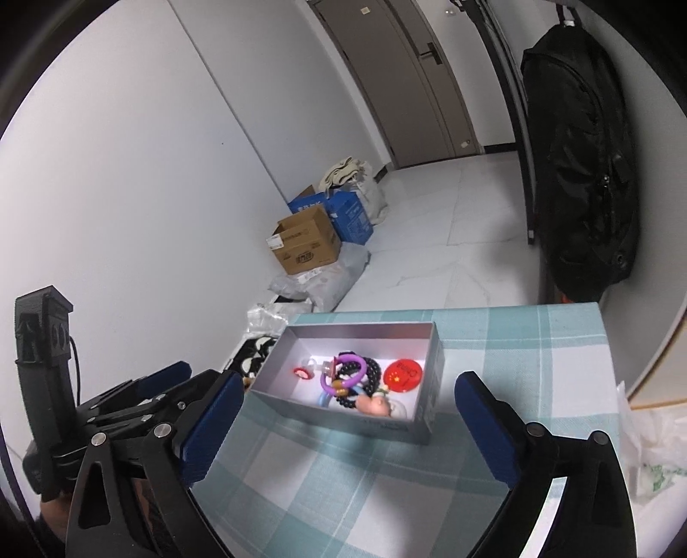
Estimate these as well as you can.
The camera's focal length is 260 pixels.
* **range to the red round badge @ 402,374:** 267 mm
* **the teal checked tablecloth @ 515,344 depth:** 234 mm
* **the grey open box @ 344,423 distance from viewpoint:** 220 mm
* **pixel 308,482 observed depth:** 217 mm
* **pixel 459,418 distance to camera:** 210 mm
